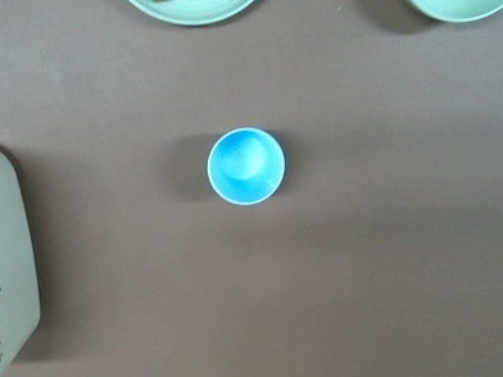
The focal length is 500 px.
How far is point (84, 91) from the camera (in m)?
0.563
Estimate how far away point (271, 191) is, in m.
0.508
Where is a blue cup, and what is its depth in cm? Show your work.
Location: (247, 160)
Edges: (246, 128), (246, 204)
Apparent size = 204 - 128 = 76 px
Physical size ~ 8.5 cm
Distance = focal length * physical size / apparent size = 500 * 8.5 / 76 = 55.9 cm
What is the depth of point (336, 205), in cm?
59.1
